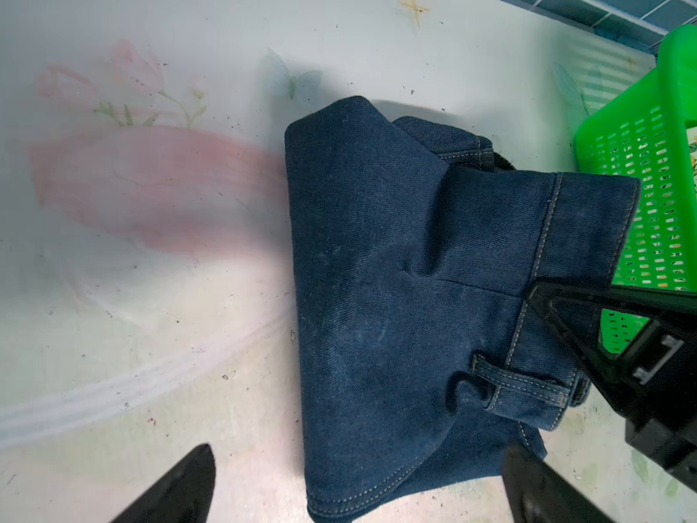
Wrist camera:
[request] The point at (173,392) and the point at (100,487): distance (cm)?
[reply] 5.4
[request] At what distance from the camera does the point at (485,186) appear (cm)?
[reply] 19.9
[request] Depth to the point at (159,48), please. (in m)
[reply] 0.190
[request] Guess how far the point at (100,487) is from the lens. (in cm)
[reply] 15.5
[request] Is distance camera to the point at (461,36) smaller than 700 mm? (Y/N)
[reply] Y
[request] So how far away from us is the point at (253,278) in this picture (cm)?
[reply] 19.6
